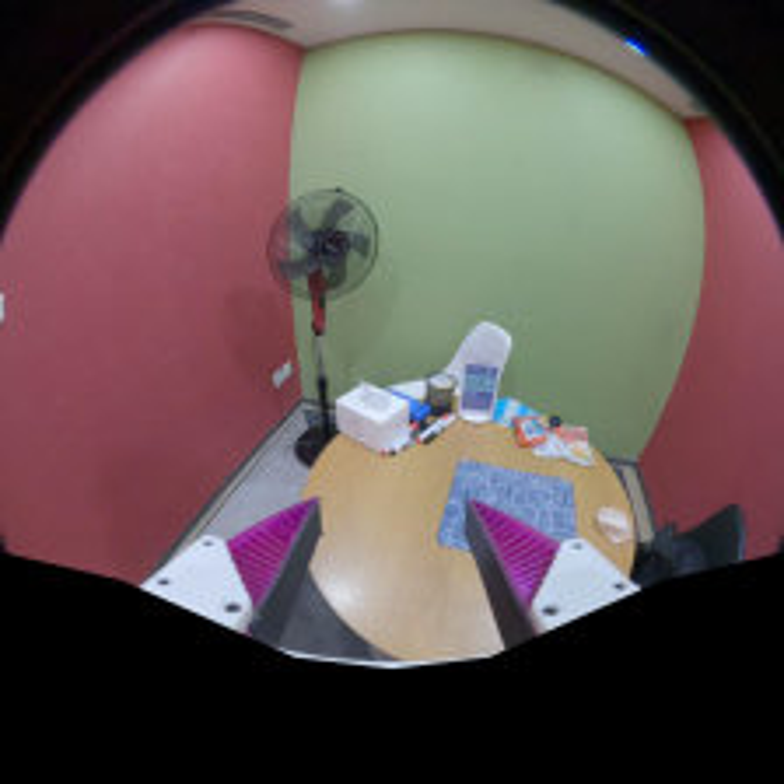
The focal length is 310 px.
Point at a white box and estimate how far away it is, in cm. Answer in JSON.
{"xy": [376, 421], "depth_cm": 68.9}
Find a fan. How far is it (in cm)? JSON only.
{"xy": [323, 246], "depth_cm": 100.0}
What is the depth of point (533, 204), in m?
1.111
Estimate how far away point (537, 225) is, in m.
1.160
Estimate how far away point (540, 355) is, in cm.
147.8
